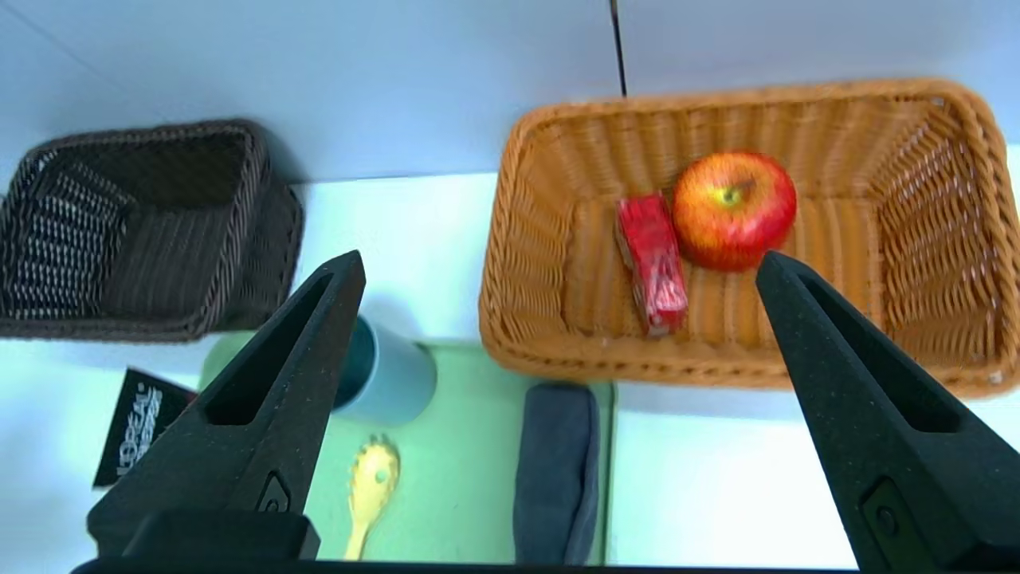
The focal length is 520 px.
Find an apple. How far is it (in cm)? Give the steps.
Pixel: (735, 200)
Endpoints: (735, 152), (735, 271)
Apparent size = 271 − 152 = 119 px
True size ≈ 7.7 cm
Distance from the camera = focal length × true size ÷ apparent size = 520 × 7.7 ÷ 119 = 33.6 cm
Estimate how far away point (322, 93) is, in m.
0.406
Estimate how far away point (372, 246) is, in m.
0.494
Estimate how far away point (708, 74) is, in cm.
33.9
